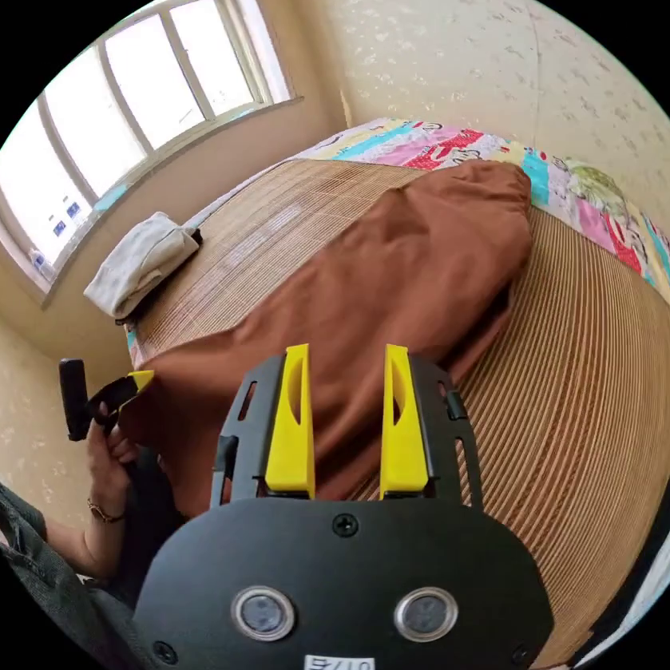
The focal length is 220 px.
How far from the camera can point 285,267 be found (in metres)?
0.381

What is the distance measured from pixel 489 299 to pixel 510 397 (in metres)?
0.122

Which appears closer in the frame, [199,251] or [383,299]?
[383,299]

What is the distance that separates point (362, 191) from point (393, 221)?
0.190m

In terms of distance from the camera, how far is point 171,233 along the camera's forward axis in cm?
44.4

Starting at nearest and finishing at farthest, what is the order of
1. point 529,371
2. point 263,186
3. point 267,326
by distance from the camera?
point 529,371 < point 267,326 < point 263,186

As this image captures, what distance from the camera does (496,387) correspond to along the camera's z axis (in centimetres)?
19.6

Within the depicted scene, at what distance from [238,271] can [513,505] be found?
550mm

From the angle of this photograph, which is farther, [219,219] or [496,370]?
[219,219]

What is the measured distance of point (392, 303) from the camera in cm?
27.1

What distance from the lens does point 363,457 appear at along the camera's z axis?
19.0 centimetres

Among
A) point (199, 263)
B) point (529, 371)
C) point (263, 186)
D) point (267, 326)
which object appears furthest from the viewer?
point (263, 186)

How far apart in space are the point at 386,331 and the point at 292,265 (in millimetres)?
221

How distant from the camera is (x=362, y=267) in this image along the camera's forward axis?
1.061 ft

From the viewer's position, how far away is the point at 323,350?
0.847 ft

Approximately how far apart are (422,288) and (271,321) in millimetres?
209

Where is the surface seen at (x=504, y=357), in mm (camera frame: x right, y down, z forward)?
(194, 22, 209)

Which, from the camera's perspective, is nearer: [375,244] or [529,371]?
[529,371]

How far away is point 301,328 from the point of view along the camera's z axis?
0.287 metres

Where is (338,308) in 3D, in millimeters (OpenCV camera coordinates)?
(4, -35, 288)

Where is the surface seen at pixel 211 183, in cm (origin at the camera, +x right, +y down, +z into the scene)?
(-71.9, -88.8, 101.6)

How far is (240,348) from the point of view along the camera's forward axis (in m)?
0.294

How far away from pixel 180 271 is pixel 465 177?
2.421 feet
